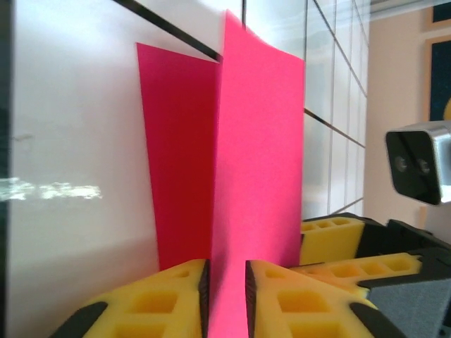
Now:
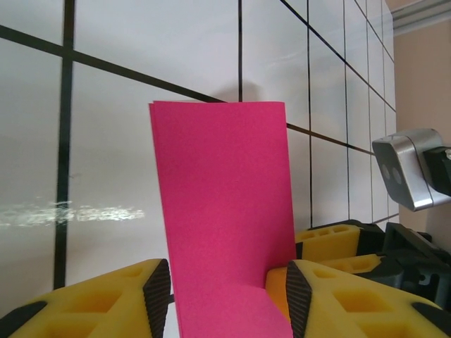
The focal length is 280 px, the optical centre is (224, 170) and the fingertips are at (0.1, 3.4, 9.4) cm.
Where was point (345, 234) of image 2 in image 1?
[348, 228]
